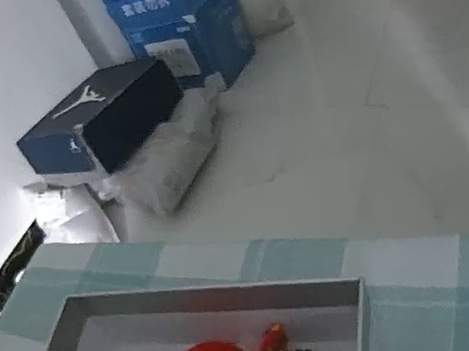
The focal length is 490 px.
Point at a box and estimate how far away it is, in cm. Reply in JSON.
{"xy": [86, 139], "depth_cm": 97.7}
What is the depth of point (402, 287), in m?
0.28
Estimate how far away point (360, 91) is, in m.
1.17
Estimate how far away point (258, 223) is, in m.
0.98
